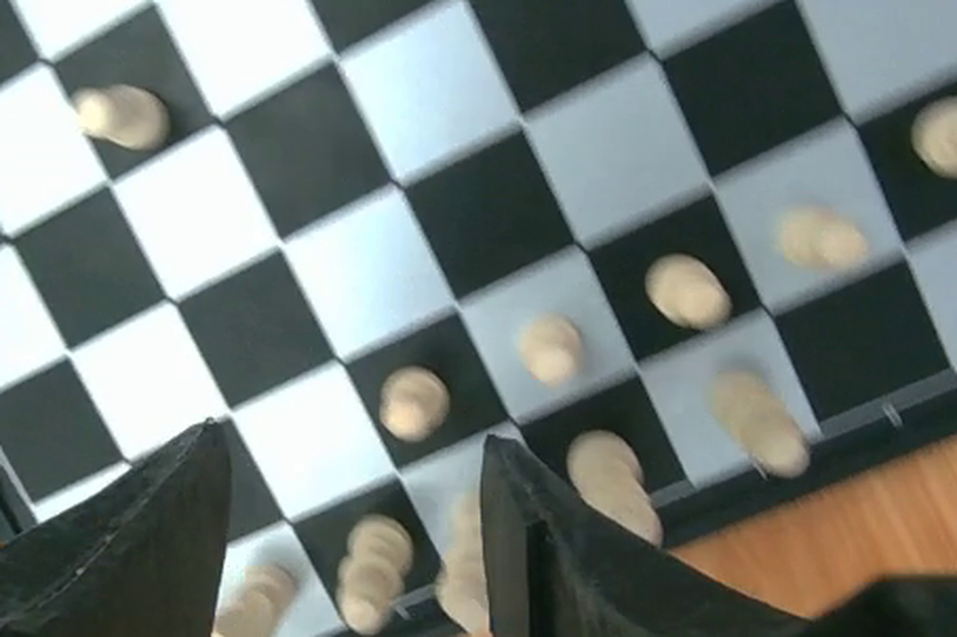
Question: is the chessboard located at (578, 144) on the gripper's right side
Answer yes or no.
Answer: Yes.

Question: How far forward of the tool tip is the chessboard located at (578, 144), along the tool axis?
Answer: About 103 mm.

